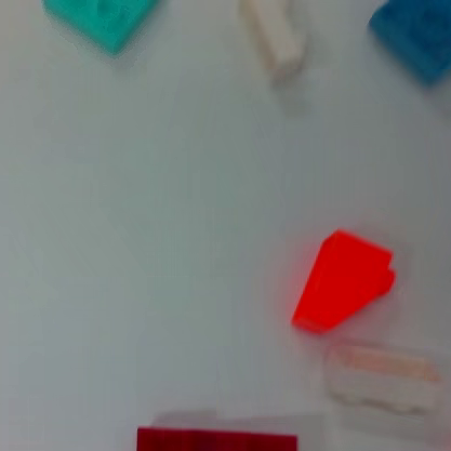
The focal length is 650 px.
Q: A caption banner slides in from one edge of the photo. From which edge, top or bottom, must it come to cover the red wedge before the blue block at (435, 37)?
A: bottom
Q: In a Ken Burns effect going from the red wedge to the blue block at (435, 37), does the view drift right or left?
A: right
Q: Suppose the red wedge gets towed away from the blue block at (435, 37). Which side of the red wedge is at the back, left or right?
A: right
